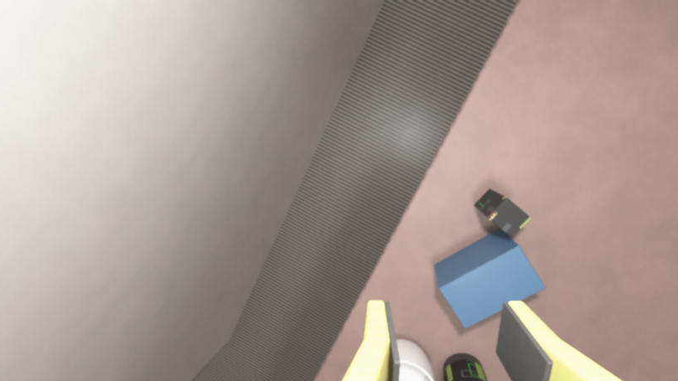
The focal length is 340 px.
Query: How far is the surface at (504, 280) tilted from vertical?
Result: Approximately 90°.
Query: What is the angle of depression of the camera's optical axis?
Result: Approximately 77°.
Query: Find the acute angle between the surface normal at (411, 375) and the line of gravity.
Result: Approximately 0°.
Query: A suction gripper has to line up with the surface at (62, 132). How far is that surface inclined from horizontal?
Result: Approximately 90°.
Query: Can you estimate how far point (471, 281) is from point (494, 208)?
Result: Approximately 3.3in.
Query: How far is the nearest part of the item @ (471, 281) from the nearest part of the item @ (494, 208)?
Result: Approximately 0.4in.
